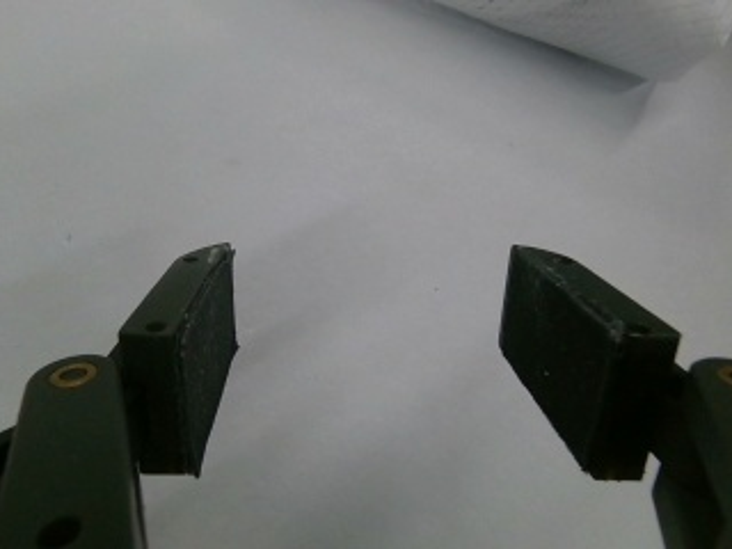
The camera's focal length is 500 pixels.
<question>Along the viewing direction, how far away is pixel (x=586, y=213)?
Options: 11.3 cm | 20.6 cm</question>
<answer>20.6 cm</answer>
<question>which is nearer, pixel (x=605, y=385) or pixel (x=227, y=195)
Options: pixel (x=605, y=385) | pixel (x=227, y=195)</question>
<answer>pixel (x=605, y=385)</answer>
<question>Can you estimate how far pixel (x=227, y=195) is from pixel (x=605, y=385)?
Options: 26.1 cm | 12.3 cm</question>
<answer>12.3 cm</answer>
<question>What is the direct line distance between pixel (x=586, y=213) and pixel (x=227, y=200)?
Options: 14.1 cm | 30.4 cm</question>
<answer>14.1 cm</answer>
